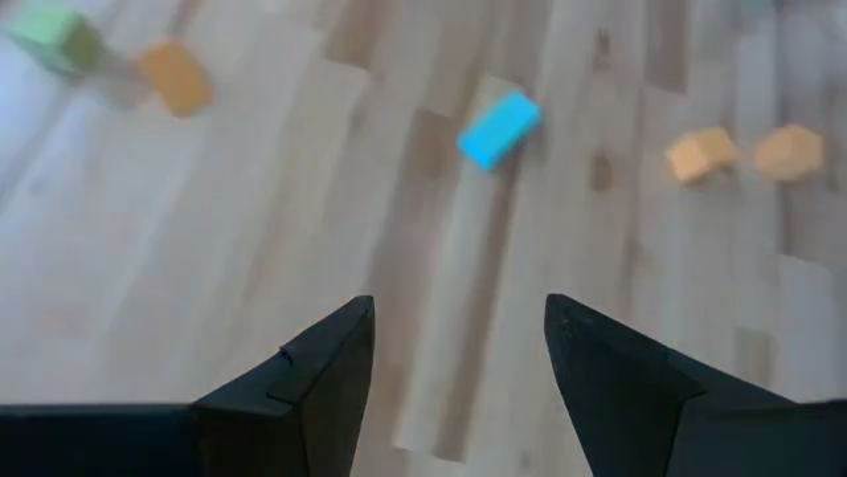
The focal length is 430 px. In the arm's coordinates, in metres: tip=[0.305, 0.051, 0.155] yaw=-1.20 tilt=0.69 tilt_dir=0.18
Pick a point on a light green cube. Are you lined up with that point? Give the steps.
Light green cube: pixel (50, 32)
Where the gripper would land if lowered straight down: (402, 358)
Gap right in the image ≈ -0.224 m
Gap up in the image ≈ 0.189 m
Image right, in the arm's axes = (cos(yaw), sin(yaw)) = (cos(-1.20), sin(-1.20)) = (0.362, -0.932)
Image up, in the arm's axes = (-sin(yaw), cos(yaw)) = (0.932, 0.362)
Move = gap right · image right + gap up · image up = -0.224 · (0.362, -0.932) + 0.189 · (0.932, 0.362) = (0.095, 0.277) m
Target = tip + move = (0.305, 0.051) + (0.095, 0.277) = (0.400, 0.328) m
Length of the move = √(0.095² + 0.277²) = 0.293 m
Lined up (within 0.02 m)? 0.293 ≥ 0.02, so no
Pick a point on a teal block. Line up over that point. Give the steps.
Teal block: pixel (510, 119)
Where the gripper would land if lowered straight down: (402, 358)
Gap right in the image ≈ 0.074 m
Gap up in the image ≈ 0.169 m
Image right, in the arm's axes = (cos(yaw), sin(yaw)) = (cos(-1.20), sin(-1.20)) = (0.362, -0.932)
Image up, in the arm's axes = (-sin(yaw), cos(yaw)) = (0.932, 0.362)
Move = gap right · image right + gap up · image up = 0.074 · (0.362, -0.932) + 0.169 · (0.932, 0.362) = (0.184, -0.008) m
Target = tip + move = (0.305, 0.051) + (0.184, -0.008) = (0.489, 0.043) m
Length of the move = √(0.184² + (-0.008)²) = 0.184 m
Lined up to begin with (within 0.02 m)? 0.184 ≥ 0.02, so no
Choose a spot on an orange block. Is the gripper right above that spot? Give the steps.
Orange block: pixel (175, 73)
Where the gripper would land if lowered straight down: (402, 358)
Gap right in the image ≈ -0.156 m
Gap up in the image ≈ 0.179 m
Image right, in the arm's axes = (cos(yaw), sin(yaw)) = (cos(-1.20), sin(-1.20)) = (0.362, -0.932)
Image up, in the arm's axes = (-sin(yaw), cos(yaw)) = (0.932, 0.362)
Move = gap right · image right + gap up · image up = -0.156 · (0.362, -0.932) + 0.179 · (0.932, 0.362) = (0.110, 0.210) m
Target = tip + move = (0.305, 0.051) + (0.110, 0.210) = (0.415, 0.261) m
Length of the move = √(0.110² + 0.210²) = 0.237 m
Lined up (within 0.02 m)? 0.237 ≥ 0.02, so no
